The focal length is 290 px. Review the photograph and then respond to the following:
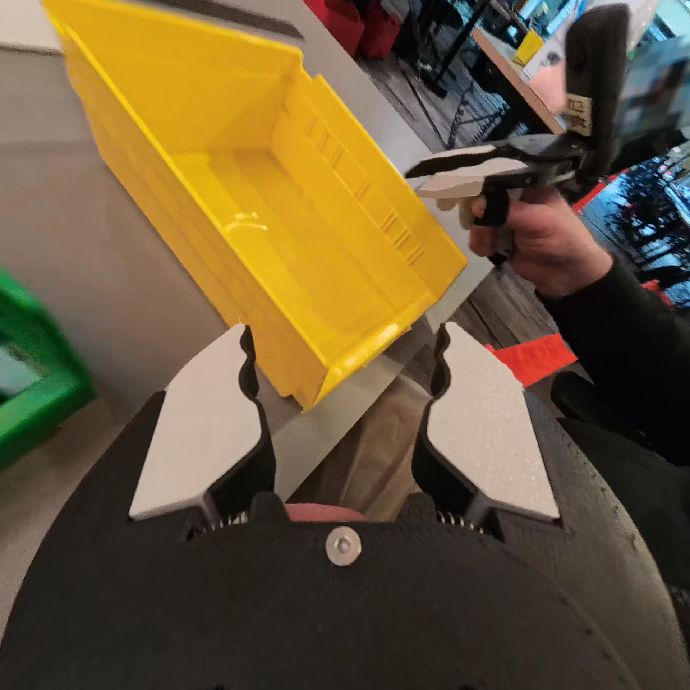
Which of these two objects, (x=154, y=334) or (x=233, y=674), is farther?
(x=154, y=334)

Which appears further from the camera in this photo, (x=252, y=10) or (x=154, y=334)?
(x=252, y=10)

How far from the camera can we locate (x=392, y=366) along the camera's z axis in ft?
1.05

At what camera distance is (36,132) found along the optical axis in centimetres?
23.8

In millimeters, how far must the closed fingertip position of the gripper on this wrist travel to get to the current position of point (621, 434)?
381

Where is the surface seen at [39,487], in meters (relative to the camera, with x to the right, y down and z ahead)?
(-0.169, 0.079, 0.160)

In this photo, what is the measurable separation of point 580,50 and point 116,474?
0.38 metres

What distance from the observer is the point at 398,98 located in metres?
2.65

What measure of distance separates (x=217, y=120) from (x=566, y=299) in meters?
0.42

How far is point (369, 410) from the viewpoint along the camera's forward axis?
0.29 m

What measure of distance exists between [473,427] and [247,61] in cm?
36.8

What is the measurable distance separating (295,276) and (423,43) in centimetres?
439.7

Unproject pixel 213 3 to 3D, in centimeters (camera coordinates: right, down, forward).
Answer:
(-20.6, -53.3, 45.2)

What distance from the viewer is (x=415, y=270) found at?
321 millimetres

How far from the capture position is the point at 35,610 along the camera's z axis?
0.04 m

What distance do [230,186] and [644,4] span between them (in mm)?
1570

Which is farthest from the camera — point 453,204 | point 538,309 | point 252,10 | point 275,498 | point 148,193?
point 538,309

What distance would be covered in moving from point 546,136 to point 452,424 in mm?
351

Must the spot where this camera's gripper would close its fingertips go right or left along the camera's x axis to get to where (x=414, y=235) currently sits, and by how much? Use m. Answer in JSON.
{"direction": "right", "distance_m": 0.073}

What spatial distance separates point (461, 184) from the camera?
0.25m

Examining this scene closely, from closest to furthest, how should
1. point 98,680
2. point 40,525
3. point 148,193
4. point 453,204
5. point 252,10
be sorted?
1. point 98,680
2. point 40,525
3. point 148,193
4. point 453,204
5. point 252,10

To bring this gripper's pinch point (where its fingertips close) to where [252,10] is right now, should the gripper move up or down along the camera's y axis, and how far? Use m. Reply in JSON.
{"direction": "up", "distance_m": 0.574}

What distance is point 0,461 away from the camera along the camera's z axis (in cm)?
13.9

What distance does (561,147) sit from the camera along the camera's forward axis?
0.26 m

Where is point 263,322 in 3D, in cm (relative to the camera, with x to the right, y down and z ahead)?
(-5.2, -1.5, 18.6)

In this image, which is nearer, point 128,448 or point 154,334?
point 128,448

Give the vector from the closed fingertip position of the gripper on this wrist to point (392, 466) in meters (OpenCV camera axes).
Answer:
(0.044, 0.124, 0.127)
